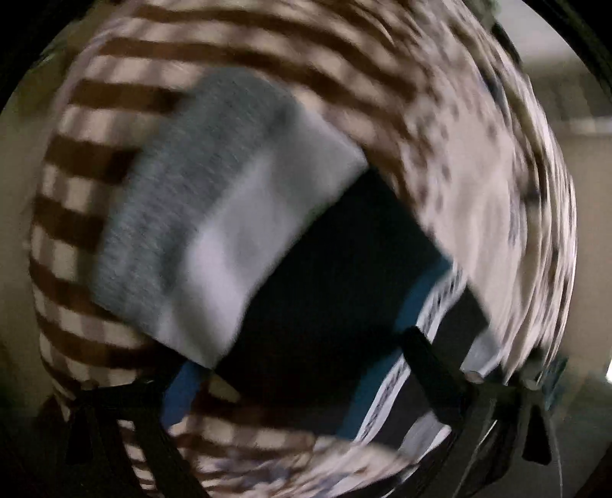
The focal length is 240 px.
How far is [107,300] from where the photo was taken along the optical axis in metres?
0.06

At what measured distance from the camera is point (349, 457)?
11.4 cm
